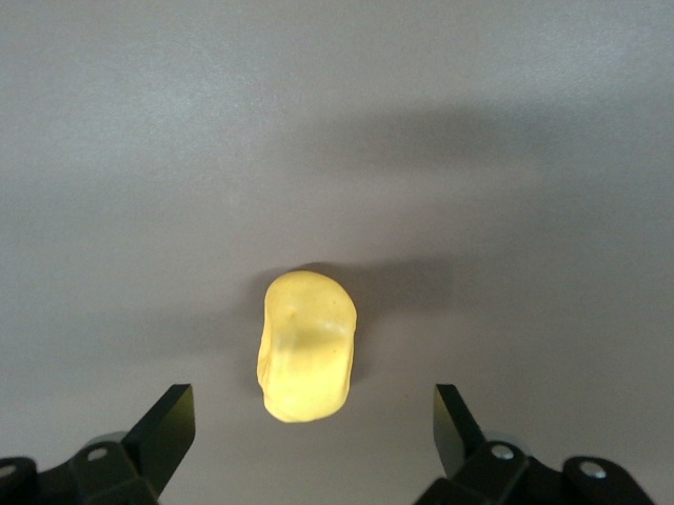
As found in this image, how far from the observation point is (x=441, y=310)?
265mm

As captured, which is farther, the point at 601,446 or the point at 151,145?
the point at 601,446

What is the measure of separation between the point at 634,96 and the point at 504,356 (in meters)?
0.17

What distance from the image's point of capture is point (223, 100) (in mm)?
227

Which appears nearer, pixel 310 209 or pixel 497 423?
pixel 310 209

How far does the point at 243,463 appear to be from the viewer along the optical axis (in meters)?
0.31

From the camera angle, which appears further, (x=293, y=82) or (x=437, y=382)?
(x=437, y=382)

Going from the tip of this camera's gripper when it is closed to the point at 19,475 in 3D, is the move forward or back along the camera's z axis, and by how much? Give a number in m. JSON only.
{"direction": "back", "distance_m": 0.069}

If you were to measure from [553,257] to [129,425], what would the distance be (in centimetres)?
31.7

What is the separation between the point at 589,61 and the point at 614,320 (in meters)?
0.16

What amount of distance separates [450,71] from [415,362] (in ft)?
0.60

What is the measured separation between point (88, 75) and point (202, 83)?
0.208 ft

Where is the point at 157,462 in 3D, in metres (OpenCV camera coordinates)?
(-0.055, 0.062, 0.122)

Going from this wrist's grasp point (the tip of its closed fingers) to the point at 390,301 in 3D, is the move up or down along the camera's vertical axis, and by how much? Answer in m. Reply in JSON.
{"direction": "up", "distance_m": 0.034}

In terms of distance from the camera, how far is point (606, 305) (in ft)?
0.86

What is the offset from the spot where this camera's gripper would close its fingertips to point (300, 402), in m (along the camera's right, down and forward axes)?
(-0.012, 0.020, 0.065)

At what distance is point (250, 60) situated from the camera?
0.22 metres

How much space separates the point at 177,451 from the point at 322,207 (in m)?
0.15

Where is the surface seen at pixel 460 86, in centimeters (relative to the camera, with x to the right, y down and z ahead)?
(6.6, -9.4, 22.3)

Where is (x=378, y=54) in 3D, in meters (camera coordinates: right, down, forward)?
(0.021, -0.109, 0.219)

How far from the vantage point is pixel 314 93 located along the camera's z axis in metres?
0.23

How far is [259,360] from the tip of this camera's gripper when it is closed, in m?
0.09

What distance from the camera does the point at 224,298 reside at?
0.27 metres

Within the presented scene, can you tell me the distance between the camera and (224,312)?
268 millimetres

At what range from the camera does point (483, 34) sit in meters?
0.21

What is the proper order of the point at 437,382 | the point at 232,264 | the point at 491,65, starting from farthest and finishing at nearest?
the point at 437,382
the point at 232,264
the point at 491,65

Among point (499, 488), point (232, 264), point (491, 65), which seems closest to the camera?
point (499, 488)
